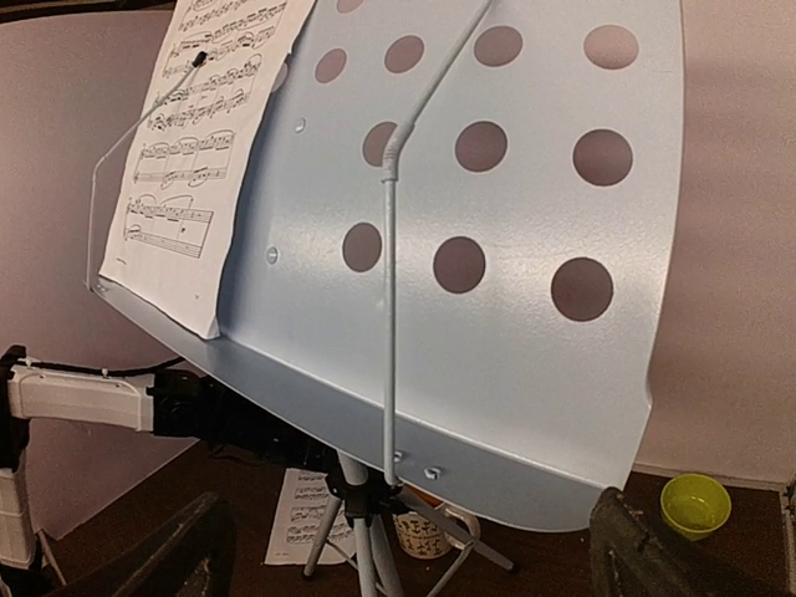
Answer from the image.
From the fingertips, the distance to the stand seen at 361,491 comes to 23.6 cm.
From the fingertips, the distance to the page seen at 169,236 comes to 22.7 cm.
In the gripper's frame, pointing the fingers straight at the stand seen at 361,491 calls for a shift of 3.6 cm to the left and 17.5 cm down.
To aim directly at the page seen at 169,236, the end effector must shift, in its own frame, up.
